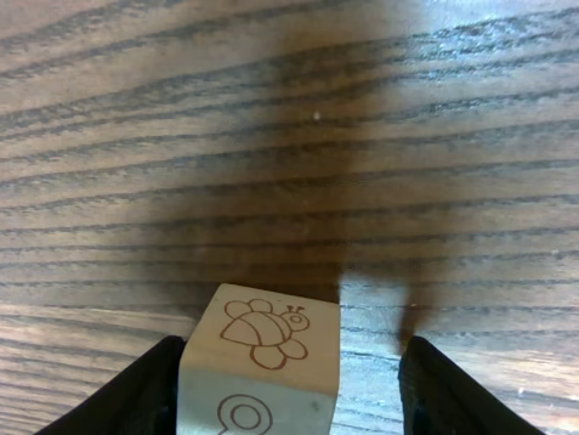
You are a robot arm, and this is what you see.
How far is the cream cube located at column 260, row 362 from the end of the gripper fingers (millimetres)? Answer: roughly 20 millimetres
